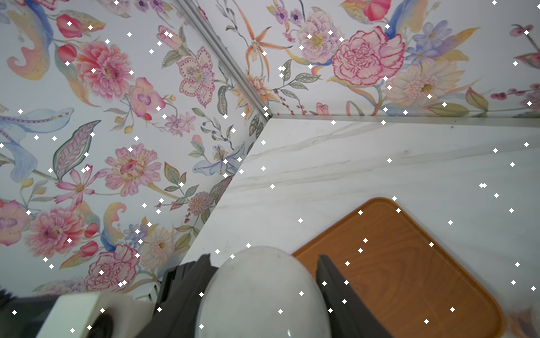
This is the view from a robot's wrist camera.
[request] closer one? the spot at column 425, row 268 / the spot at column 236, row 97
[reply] the spot at column 425, row 268
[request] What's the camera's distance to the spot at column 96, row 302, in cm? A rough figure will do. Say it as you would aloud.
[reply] eight centimetres
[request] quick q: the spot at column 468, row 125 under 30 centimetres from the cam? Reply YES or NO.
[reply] NO
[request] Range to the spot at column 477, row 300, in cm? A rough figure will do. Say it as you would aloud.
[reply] twenty-six centimetres
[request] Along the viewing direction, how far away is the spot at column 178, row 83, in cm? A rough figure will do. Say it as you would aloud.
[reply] sixty-three centimetres
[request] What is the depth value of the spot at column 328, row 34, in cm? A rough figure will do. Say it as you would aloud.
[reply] forty-three centimetres
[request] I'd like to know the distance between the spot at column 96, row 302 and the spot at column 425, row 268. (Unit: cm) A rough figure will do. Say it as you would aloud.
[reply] forty-one centimetres
